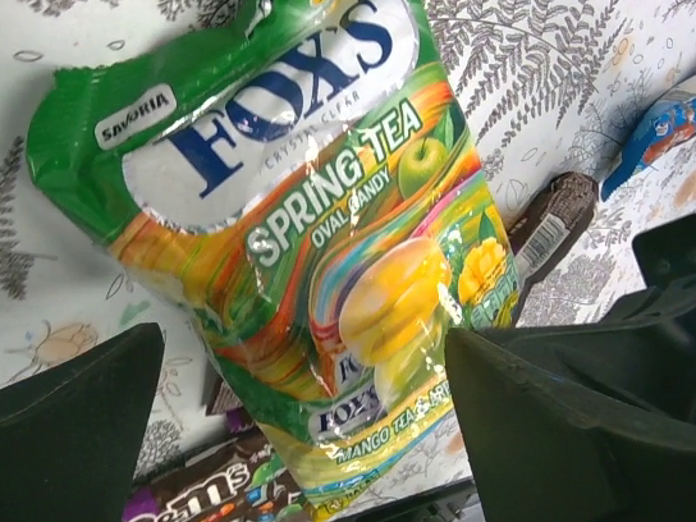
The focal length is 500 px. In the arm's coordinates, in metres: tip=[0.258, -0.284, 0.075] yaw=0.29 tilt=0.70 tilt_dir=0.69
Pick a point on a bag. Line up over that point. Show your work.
Bag: pixel (278, 165)
Going straight down, the gripper lands at: (301, 339)
Gap right in the image ≈ 0.001 m
Gap up in the image ≈ 0.051 m
Image right, in the arm's axes = (cos(yaw), sin(yaw)) = (cos(0.29), sin(0.29)) = (0.958, 0.286)
Image up, in the arm's axes = (-sin(yaw), cos(yaw)) = (-0.286, 0.958)
Move = gap right × image right + gap up × image up = 0.001 × (0.958, 0.286) + 0.051 × (-0.286, 0.958) = (-0.014, 0.049) m
Goal = tip + move = (0.258, -0.284) + (-0.014, 0.049) = (0.244, -0.235) m
Length of the move = √((-0.014)² + 0.049²) = 0.051 m
Lined up before moving (within 0.02 m)? 0.051 ≥ 0.02, so no
